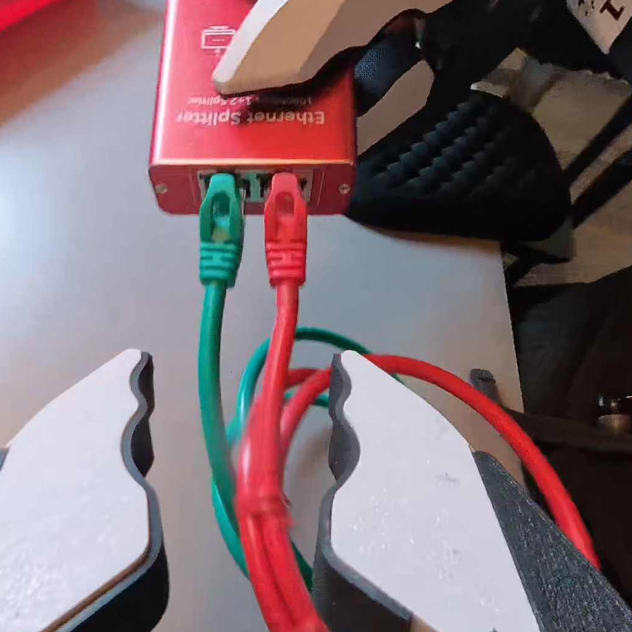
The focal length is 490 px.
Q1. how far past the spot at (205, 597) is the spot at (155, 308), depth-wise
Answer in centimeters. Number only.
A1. 6.7

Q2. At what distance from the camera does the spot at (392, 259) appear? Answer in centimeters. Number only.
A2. 31.6

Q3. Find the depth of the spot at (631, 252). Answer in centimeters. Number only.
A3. 165.5

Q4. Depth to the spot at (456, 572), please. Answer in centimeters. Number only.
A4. 6.9

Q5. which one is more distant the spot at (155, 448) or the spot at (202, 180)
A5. spot at (155, 448)

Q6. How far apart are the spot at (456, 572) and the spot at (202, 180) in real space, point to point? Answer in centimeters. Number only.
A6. 11.5

